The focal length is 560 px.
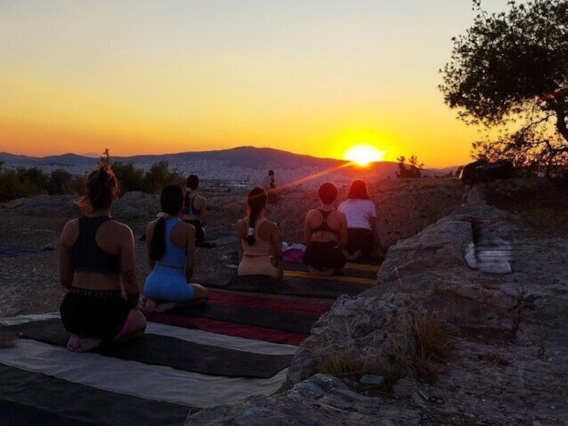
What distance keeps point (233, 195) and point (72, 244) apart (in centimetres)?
1256

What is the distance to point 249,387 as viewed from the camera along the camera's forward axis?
368 cm

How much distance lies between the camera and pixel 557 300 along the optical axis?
3925mm

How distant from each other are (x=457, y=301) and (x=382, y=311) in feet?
3.47

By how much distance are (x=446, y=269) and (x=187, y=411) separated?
3007mm

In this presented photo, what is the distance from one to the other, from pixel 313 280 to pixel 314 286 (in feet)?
1.13

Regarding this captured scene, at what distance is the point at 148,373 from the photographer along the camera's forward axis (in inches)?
152

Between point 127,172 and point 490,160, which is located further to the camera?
point 127,172

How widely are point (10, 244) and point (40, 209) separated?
426 cm

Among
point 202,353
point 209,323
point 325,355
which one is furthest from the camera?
point 209,323

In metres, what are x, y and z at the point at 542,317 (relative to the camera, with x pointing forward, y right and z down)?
(3.84, 1.77, 0.71)

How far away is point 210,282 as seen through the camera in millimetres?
7220

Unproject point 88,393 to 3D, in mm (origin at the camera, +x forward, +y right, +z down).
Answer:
(3455, -1214, 1121)

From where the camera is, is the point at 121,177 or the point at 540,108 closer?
the point at 540,108

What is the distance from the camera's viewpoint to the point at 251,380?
3818 millimetres

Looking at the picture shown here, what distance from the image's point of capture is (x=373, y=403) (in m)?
2.54

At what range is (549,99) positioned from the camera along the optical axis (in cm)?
971

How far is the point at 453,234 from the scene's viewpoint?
6.06 m

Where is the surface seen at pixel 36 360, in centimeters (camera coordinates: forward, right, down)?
(404, -180, 107)

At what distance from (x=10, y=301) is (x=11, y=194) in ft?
54.8

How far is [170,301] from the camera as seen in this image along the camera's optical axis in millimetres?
5616

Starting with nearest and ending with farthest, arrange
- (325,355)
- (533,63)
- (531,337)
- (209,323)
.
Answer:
(325,355) < (531,337) < (209,323) < (533,63)

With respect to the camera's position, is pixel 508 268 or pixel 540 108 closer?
pixel 508 268
